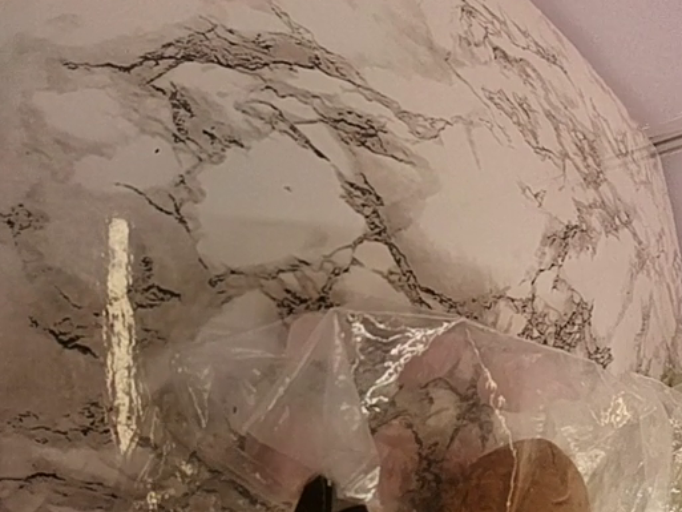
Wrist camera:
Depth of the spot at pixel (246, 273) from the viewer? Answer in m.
0.117 metres
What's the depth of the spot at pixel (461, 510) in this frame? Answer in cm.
11.7 centimetres
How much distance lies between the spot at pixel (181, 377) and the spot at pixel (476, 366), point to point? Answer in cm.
10.3 centimetres
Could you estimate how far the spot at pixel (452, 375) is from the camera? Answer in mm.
144 millimetres
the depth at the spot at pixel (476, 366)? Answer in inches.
6.1 inches
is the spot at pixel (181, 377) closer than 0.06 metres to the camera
no
